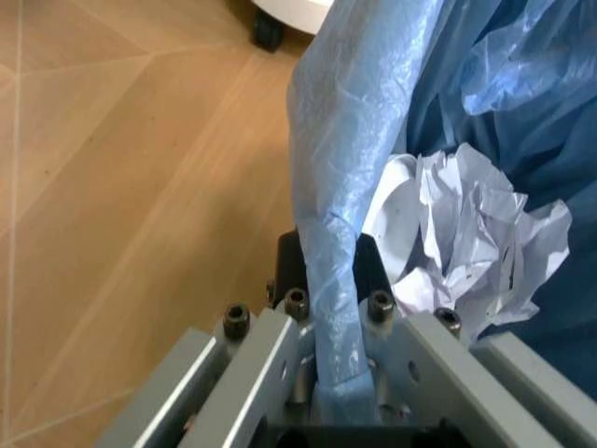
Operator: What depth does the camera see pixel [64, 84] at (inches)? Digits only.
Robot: 18.2
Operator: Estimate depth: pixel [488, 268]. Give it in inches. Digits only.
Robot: 7.1
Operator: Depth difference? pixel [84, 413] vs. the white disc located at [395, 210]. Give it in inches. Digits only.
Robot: 6.0
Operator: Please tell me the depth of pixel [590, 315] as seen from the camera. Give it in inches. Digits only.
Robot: 6.8
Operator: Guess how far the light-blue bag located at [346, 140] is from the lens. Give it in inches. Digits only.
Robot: 4.0
